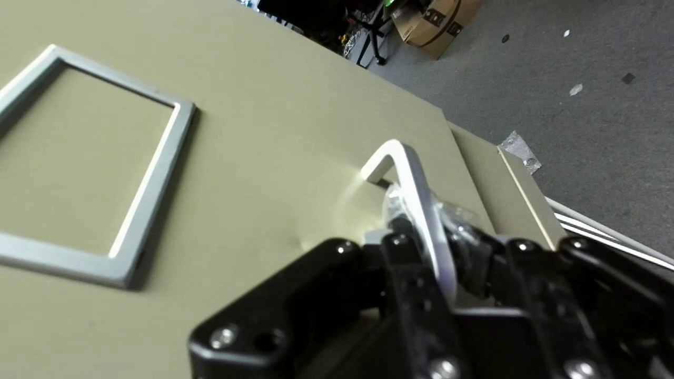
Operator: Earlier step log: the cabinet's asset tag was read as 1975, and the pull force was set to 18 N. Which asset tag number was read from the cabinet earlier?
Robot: The asset tag was read as 1975.
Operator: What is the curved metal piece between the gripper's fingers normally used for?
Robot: It is normally used for pulling a drawer or door open and pushing it shut.
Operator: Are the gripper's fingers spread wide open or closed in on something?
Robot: The fingers look closed in around something.
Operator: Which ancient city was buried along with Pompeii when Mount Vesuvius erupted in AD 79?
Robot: Herculaneum was also buried by that eruption.
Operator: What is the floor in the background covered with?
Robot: Grey carpet
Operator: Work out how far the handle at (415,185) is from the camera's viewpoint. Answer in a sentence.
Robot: The distance between the lens and the handle at (415,185) is 14.9 centimeters.
